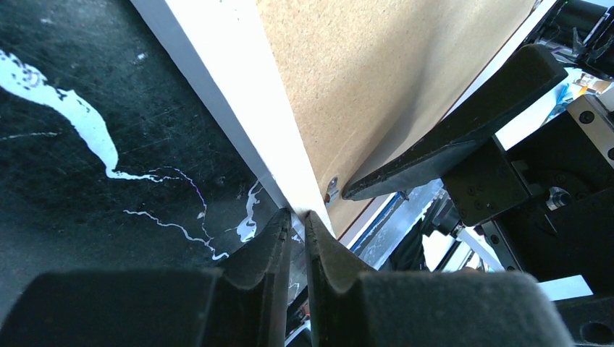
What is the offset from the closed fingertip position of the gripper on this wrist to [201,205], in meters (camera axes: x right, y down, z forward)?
(-0.035, -0.007, -0.033)

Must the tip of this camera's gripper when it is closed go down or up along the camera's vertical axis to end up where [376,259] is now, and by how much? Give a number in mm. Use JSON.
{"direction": "down", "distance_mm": 163}

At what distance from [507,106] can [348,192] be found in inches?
3.79

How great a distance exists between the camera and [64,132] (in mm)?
67

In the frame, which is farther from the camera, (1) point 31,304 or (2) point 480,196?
(2) point 480,196

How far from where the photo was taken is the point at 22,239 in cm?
7.3

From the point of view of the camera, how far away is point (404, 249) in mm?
1111

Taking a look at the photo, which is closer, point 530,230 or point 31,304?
point 31,304

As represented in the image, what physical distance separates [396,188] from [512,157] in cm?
6.9

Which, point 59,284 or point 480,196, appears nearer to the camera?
point 59,284

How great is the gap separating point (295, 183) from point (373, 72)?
6.5 centimetres

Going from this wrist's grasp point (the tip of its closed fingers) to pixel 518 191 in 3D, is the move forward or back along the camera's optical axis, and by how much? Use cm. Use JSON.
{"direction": "forward", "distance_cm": 2.2}

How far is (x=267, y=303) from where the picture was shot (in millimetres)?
65

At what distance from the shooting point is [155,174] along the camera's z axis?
9.2 cm

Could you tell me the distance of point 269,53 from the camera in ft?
0.251

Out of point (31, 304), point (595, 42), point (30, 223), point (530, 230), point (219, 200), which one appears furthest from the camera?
point (595, 42)

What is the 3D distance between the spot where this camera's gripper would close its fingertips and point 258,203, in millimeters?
19

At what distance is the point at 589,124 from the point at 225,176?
0.168m

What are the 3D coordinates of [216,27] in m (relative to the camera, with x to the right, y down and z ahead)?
(-0.017, -0.030, 0.062)

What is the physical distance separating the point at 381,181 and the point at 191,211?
0.112 meters

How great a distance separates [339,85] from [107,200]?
0.093m

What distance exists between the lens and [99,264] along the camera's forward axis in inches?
3.78

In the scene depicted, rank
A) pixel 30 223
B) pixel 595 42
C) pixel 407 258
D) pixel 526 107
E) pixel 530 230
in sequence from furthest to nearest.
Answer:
pixel 407 258 → pixel 595 42 → pixel 530 230 → pixel 526 107 → pixel 30 223

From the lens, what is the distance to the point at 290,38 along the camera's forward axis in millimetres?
94

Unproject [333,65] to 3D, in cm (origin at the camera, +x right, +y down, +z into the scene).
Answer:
(1.2, -4.2, 11.7)

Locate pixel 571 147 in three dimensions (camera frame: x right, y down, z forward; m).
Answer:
(0.139, -0.015, 0.159)

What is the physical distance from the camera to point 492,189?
18.4 cm
